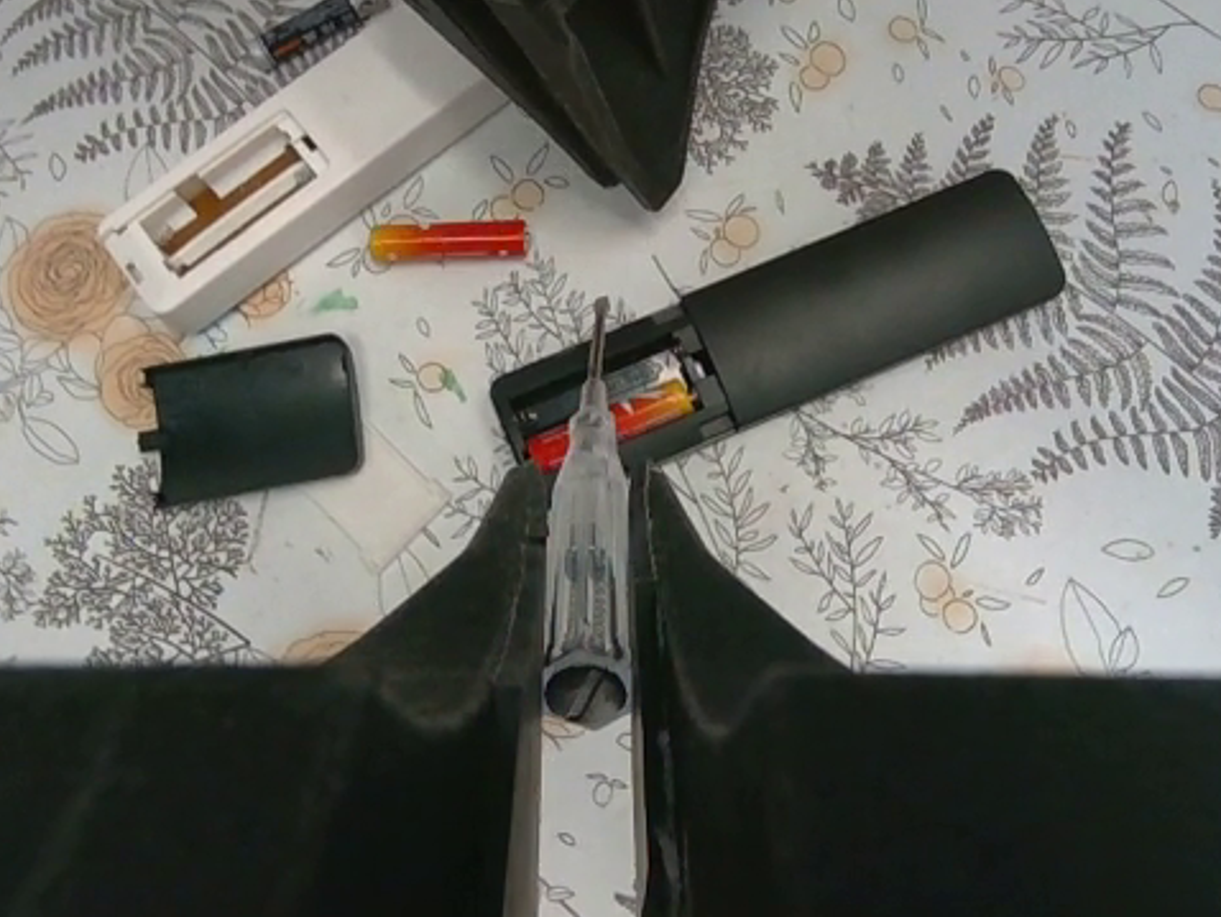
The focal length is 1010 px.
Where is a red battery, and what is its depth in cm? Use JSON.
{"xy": [461, 238], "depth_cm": 27.4}
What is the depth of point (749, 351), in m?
0.26
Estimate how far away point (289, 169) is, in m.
0.28
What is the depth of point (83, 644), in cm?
26.0
